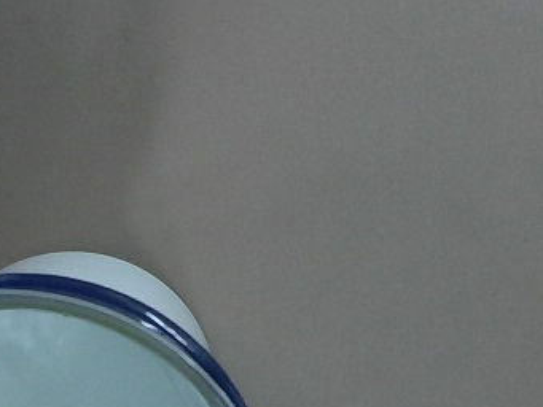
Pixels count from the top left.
> camera to the spot at pixel column 355, row 121 distance pls
Answer in centimetres.
~26.5 cm.
> Measure how far the spot at pixel column 379, row 189 and the spot at pixel column 333, row 73 are from each other. Answer in centimetres.
~4.5 cm.
> The spot at pixel column 496, row 97 is how far from the camera (centimetres)?
~27.2 cm.
> If I'm looking through this camera, how far away is the spot at pixel column 222, row 77 (centimetres)?
~25.7 cm.
> At what distance from the camera does the spot at pixel column 360, row 174 appear (centimetres)?
~26.7 cm.
